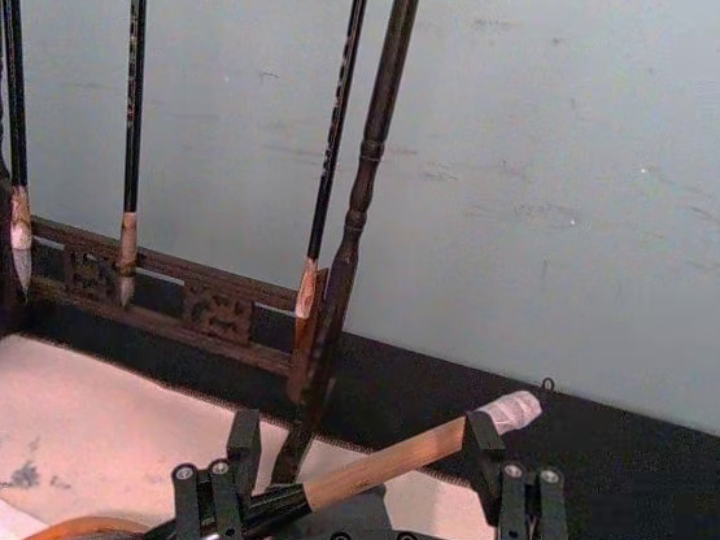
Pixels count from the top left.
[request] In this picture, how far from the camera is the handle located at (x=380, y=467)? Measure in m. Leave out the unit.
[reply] 0.225
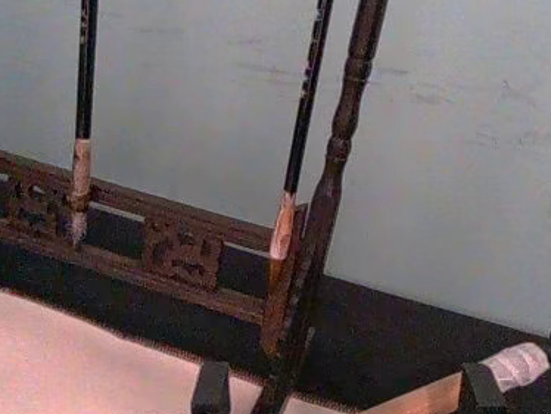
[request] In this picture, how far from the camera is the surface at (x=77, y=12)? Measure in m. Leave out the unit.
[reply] 0.490
